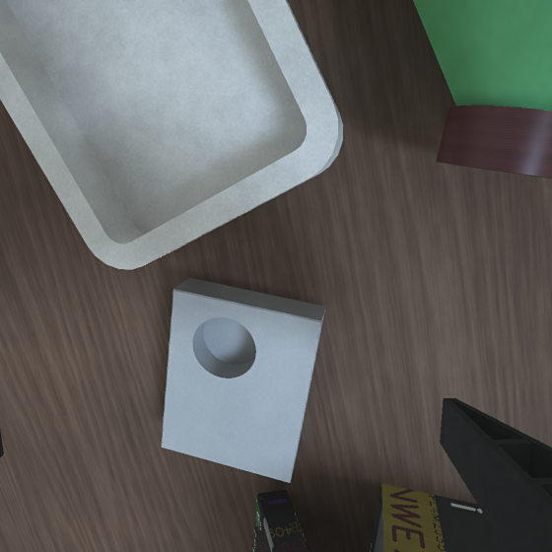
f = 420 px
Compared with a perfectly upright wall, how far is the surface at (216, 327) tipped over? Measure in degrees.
90°
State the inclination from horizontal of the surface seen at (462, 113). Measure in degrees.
61°
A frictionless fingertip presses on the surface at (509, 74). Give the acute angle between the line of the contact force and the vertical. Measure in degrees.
43°
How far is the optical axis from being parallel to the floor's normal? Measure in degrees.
20°
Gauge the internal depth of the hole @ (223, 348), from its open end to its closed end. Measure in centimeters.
1.1 cm
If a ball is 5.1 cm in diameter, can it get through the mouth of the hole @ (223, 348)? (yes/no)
no
